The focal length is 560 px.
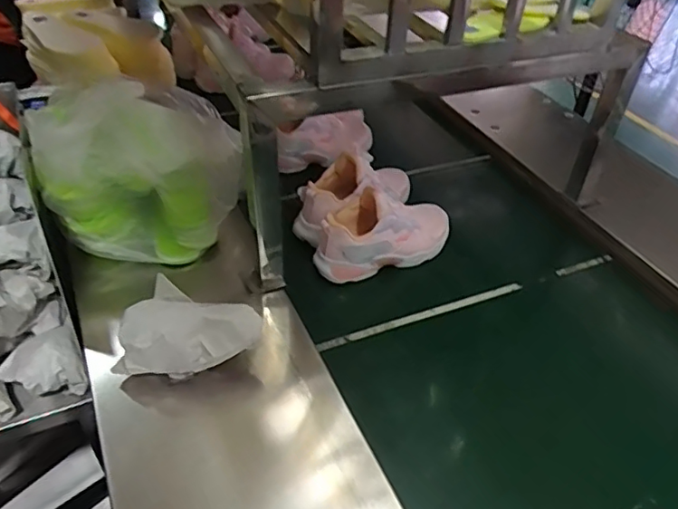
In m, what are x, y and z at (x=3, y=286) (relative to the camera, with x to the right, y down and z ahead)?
(-0.373, 0.036, 0.638)

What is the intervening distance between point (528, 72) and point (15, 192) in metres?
0.66

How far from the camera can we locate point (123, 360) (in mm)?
583

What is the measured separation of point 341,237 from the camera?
743 millimetres

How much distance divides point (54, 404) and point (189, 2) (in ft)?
1.71

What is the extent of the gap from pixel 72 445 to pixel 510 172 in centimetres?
92.0

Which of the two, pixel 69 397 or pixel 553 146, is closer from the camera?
pixel 69 397

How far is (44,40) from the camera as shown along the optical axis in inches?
46.09

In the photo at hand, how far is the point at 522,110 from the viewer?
1.29m

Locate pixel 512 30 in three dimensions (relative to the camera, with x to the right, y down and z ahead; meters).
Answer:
(0.195, -0.250, 0.636)

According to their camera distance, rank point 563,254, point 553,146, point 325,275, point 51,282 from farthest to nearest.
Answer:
point 553,146
point 563,254
point 325,275
point 51,282

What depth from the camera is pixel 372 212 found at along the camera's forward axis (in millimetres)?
767

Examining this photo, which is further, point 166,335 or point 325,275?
point 325,275

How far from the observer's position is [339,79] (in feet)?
1.93

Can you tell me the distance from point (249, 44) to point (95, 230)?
641 millimetres

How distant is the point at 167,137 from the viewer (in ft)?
2.40

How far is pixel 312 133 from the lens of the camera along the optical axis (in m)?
0.98

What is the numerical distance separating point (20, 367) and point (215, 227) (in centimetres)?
28.5

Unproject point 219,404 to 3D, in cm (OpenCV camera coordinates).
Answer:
(-14.1, 17.7, 66.1)

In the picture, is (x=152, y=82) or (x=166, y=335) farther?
(x=152, y=82)

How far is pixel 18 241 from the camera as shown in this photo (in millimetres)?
637

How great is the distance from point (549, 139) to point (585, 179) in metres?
0.54

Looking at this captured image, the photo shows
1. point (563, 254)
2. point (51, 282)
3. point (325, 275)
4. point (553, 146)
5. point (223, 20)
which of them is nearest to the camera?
point (51, 282)
